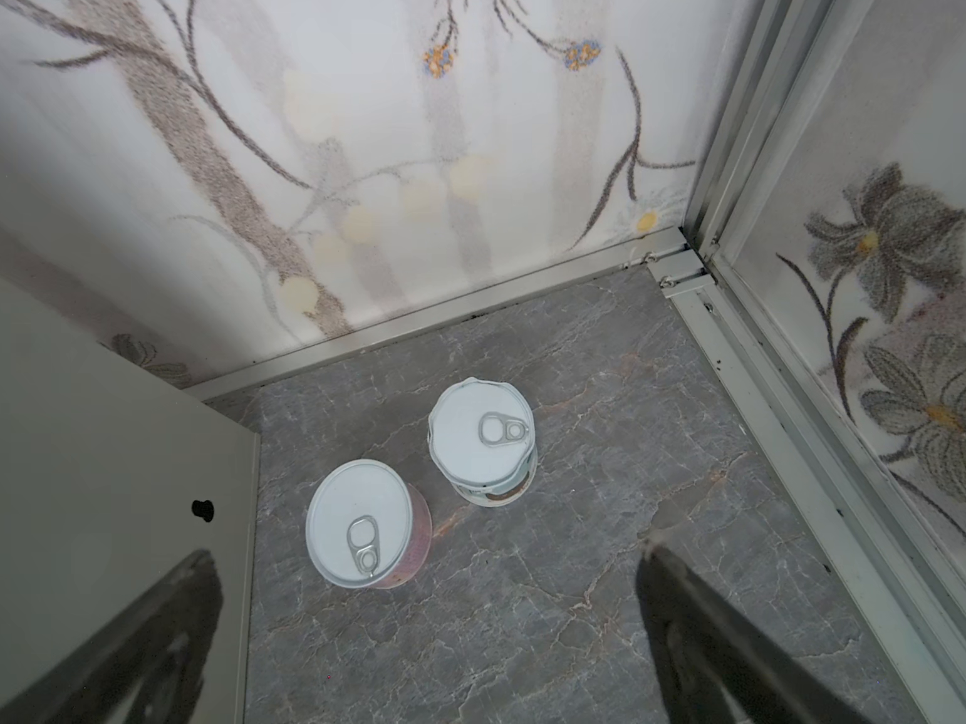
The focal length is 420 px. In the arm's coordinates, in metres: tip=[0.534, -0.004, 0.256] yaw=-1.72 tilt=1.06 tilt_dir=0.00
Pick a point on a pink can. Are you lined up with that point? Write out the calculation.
Pink can: pixel (368, 529)
Where the gripper would land, going straight down: (517, 609)
Gap right in the picture ≈ -0.088 m
Gap up in the picture ≈ 0.042 m
Picture right, in the arm's axes = (cos(yaw), sin(yaw)) = (cos(-1.72), sin(-1.72)) = (-0.149, -0.989)
Picture up, in the arm's axes = (-sin(yaw), cos(yaw)) = (0.989, -0.149)
Move = gap right · picture right + gap up · picture up = -0.088 · (-0.149, -0.989) + 0.042 · (0.989, -0.149) = (0.055, 0.081) m
Target = tip + move = (0.534, -0.004) + (0.055, 0.081) = (0.589, 0.077) m
Length of the move = √(0.055² + 0.081²) = 0.098 m
Lined up (within 0.02 m)? 0.098 ≥ 0.02, so no
